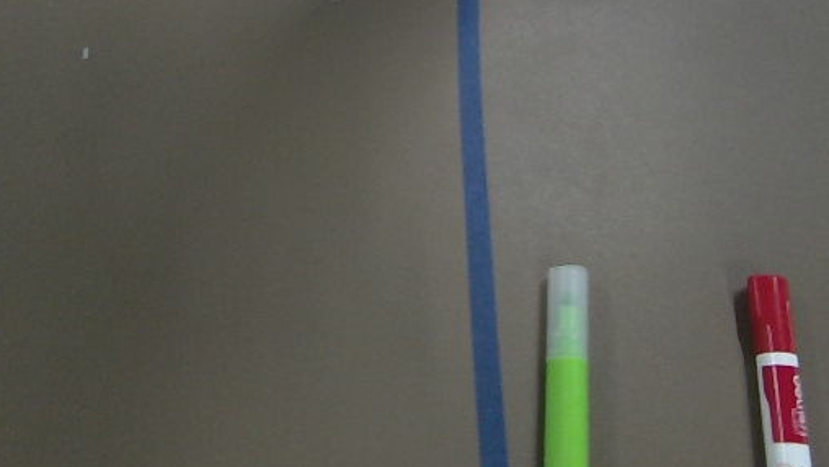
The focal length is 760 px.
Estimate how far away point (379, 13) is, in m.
0.346
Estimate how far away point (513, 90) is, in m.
0.338
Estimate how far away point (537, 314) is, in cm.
29.4
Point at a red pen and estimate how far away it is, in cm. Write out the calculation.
Position in the image: (787, 443)
Opposite edges: (761, 411), (803, 406)
Span in pixels = sqrt((803 - 761)^2 + (411 - 406)^2) = 42 px
True span ≈ 1.5 cm
Depth = focal length * true span / span in pixels = 760 * 1.5 / 42 = 27.1 cm
